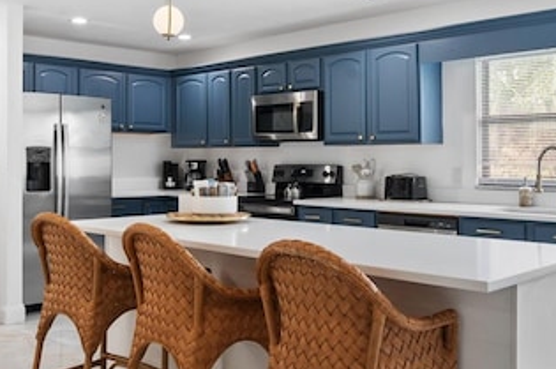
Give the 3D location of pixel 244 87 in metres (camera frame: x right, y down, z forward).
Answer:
(-0.32, -0.91, 6.30)

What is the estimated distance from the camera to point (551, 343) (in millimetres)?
2215

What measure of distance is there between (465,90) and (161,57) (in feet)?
11.0

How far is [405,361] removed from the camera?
76.7 inches

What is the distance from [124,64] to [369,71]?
8.73 feet

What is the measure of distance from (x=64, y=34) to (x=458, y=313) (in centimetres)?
492

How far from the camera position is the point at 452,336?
6.97ft

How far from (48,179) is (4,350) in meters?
1.73

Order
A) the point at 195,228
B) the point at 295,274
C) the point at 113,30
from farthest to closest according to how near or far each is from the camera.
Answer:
the point at 113,30, the point at 195,228, the point at 295,274

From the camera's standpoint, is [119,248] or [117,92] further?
[117,92]

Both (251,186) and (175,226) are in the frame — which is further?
(251,186)

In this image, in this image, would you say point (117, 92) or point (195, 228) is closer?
point (195, 228)

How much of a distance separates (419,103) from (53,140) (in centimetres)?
297

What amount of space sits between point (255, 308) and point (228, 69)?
4.30 metres

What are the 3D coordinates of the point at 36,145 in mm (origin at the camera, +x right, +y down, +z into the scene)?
(-1993, -321, 5438)

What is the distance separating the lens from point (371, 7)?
5.17 metres

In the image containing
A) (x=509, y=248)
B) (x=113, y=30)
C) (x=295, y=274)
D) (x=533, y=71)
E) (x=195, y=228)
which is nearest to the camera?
(x=295, y=274)

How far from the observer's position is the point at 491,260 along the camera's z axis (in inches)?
84.8

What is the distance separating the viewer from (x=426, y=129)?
512 centimetres

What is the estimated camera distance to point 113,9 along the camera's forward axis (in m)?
5.04

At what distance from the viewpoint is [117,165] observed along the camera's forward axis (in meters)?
6.78

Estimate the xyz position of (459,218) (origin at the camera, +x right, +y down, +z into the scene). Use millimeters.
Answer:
(1156, 212, 4415)

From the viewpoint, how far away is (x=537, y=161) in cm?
479
